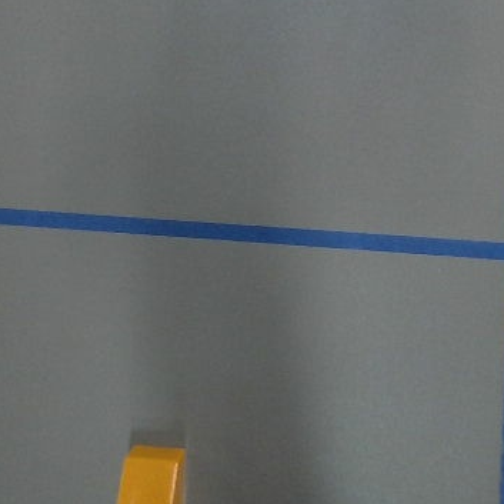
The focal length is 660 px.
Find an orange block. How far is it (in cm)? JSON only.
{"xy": [154, 469], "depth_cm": 36.5}
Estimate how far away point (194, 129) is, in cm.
39.2
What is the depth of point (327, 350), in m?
0.383
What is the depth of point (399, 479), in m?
0.377
